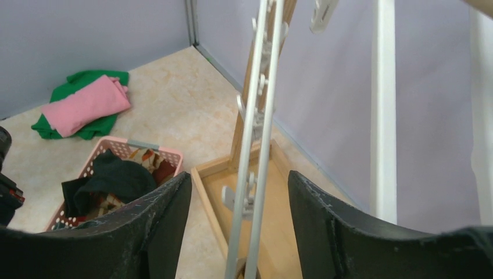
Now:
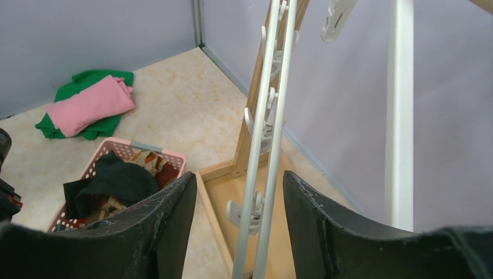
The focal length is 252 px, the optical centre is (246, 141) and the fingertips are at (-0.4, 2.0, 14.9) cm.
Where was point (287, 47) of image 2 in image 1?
[276, 37]
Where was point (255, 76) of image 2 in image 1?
[248, 70]
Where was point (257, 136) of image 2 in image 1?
[249, 122]
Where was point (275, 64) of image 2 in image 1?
[265, 55]
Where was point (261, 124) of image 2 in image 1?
[253, 111]
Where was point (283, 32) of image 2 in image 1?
[272, 24]
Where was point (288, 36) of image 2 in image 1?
[276, 26]
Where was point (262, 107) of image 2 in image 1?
[253, 93]
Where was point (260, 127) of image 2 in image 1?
[252, 113]
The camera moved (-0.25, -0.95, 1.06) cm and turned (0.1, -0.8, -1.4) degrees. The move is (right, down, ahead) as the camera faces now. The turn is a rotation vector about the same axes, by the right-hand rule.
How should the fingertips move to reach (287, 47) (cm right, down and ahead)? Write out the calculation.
In image 1: (276, 37)
Lens distortion: small
Corrected for the turn = (276, 37) rotated by (-0.1, 0.8, 1.4) degrees = (282, 38)
Parallax in y = 38 - 47 = -9 px, too small to triangulate
Depth ≈ 17.3 cm
Right of the camera = (x - centre x) * depth / focal length = (287 - 246) * 17.3 / 252 = 2.8 cm
Down from the camera = (y - centre y) * depth / focal length = (47 - 141) * 17.3 / 252 = -6.5 cm
Offset = (right, down, depth) - fingertips = (2.8, -6.5, 17.3) - (-0.4, 2.0, 14.9) = (3.2, -8.5, 2.4) cm
Between the fingers? no
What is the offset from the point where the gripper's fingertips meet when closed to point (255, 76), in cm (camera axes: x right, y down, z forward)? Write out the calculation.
In image 1: (248, 70)
Lens distortion: small
Corrected for the turn = (248, 70) rotated by (-0.1, 0.8, 1.4) degrees = (253, 71)
Parallax in y = 71 - 76 = -5 px, too small to triangulate
Depth ≈ 38.7 cm
Right of the camera = (x - centre x) * depth / focal length = (255 - 246) * 38.7 / 252 = 1.4 cm
Down from the camera = (y - centre y) * depth / focal length = (76 - 141) * 38.7 / 252 = -10.0 cm
Offset = (right, down, depth) - fingertips = (1.4, -10.0, 38.7) - (-0.4, 2.0, 14.9) = (1.8, -12.0, 23.8) cm
Between the fingers? no
